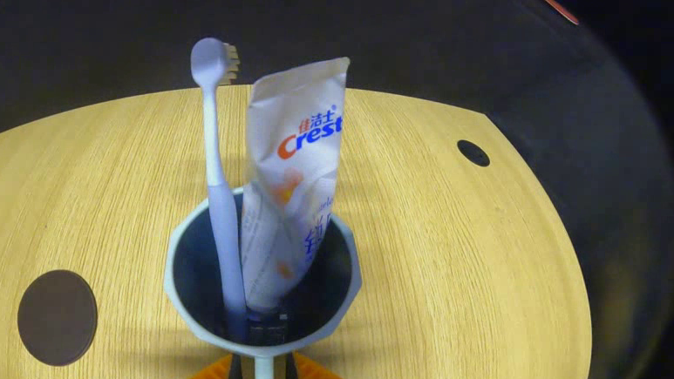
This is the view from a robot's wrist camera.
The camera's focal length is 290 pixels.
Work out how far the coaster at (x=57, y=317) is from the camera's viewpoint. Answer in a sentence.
The coaster at (x=57, y=317) sits about 4.6 inches away.
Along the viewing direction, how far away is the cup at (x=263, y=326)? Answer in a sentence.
The cup at (x=263, y=326) sits about 4.9 inches away.
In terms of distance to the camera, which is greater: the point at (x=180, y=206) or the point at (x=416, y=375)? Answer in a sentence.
It would be the point at (x=180, y=206).
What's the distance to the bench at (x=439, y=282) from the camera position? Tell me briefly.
Close to 9.4 inches.
